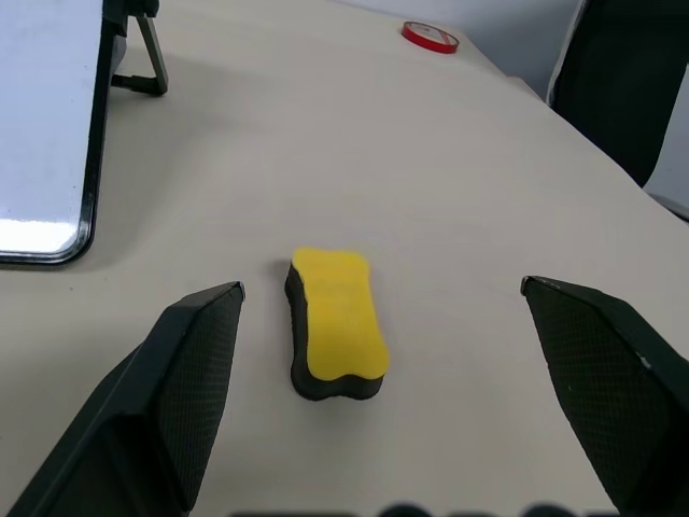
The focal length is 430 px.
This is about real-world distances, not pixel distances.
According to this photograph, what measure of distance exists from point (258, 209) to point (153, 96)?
11.9cm

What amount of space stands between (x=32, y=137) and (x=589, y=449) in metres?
0.209

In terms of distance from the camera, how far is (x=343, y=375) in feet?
0.497

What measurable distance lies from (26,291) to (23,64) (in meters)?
0.094

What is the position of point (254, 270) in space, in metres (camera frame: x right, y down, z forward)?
(-0.039, 0.006, 0.198)

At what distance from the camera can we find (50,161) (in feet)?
0.552

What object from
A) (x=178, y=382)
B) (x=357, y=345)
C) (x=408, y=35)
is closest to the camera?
(x=178, y=382)

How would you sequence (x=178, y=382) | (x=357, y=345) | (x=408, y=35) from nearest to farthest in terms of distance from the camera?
(x=178, y=382)
(x=357, y=345)
(x=408, y=35)

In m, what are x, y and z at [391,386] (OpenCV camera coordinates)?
(0.021, 0.052, 0.173)

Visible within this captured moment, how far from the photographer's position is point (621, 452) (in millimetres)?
68

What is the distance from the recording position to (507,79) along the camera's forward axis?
56.2cm

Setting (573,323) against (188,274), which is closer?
(573,323)

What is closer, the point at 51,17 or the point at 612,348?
the point at 612,348

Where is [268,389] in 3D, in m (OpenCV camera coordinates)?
(-0.027, 0.050, 0.161)

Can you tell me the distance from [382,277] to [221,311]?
136mm

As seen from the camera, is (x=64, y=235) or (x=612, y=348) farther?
(x=64, y=235)

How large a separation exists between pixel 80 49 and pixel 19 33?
22 mm

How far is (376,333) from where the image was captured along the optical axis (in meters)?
0.167

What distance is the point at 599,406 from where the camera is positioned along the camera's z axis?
0.243ft

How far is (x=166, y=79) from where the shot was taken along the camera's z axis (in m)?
0.266

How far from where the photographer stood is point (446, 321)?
20.2 cm

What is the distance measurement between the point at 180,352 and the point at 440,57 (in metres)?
0.570

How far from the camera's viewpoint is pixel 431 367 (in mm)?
182
